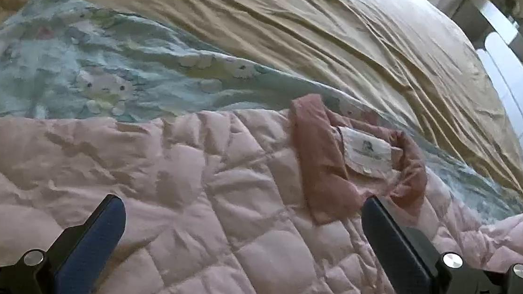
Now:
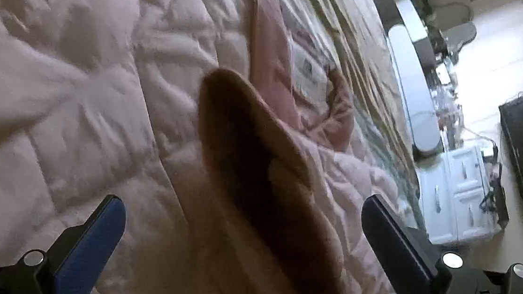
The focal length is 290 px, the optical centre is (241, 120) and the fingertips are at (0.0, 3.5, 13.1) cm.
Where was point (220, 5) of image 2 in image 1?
[267, 133]
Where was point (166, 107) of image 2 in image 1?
[232, 220]
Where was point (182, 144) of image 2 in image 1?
[248, 241]
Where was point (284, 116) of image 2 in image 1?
[339, 201]
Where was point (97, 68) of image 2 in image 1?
[182, 206]
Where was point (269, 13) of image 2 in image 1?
[310, 120]
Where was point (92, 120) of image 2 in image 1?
[181, 236]
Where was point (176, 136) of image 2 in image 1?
[242, 237]
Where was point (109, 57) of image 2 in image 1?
[188, 198]
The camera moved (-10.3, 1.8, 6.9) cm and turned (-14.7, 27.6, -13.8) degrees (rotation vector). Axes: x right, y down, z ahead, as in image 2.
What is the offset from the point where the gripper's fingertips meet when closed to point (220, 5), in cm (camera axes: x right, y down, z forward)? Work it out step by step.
Same point in image 1: (267, 133)
Lens distortion: small
With the camera's turn undone = (267, 133) rotated by (14.7, -27.6, 13.8) degrees = (126, 43)
Shift in x = 126 - 220 = -94 px
Pixels from centre = 126 - 241 = -115 px
Depth = (focal length * move right - pixels from centre * move ahead) / shift = (290 * (-10.3) - (-115) * 6.9) / (-94) = (-2987 - (-793.5)) / (-94) = -2193.5 / (-94) = 23.3 cm
Right of the camera ≈ -1.7 cm
Down from the camera ≈ -9.8 cm
Offset = (right, down, depth) - fingertips = (-1.7, -9.8, 23.3) - (0.0, 3.5, 13.1) = (-1.7, -13.3, 10.2) cm
Is that point where the fingertips would close? no
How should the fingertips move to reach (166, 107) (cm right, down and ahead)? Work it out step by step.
Same point in image 1: (232, 220)
Lens distortion: small
With the camera's turn undone = (232, 220) rotated by (14.7, -27.6, 13.8) degrees = (65, 127)
Shift in x = 65 - 166 = -101 px
Pixels from centre = 65 - 241 = -176 px
Depth = (focal length * move right - pixels from centre * move ahead) / shift = (290 * (-10.3) - (-176) * 6.9) / (-101) = (-2987 - (-1214.4)) / (-101) = -1772.6 / (-101) = 17.6 cm
Right of the camera = (x - centre x) * depth / focal length = (166 - 241) * 17.6 / 290 = -4.6 cm
Down from the camera = (y - centre y) * depth / focal length = (107 - 120) * 17.6 / 290 = -0.8 cm
Offset = (right, down, depth) - fingertips = (-4.6, -0.8, 17.6) - (0.0, 3.5, 13.1) = (-4.6, -4.3, 4.5) cm
Is that point where the fingertips would close? no
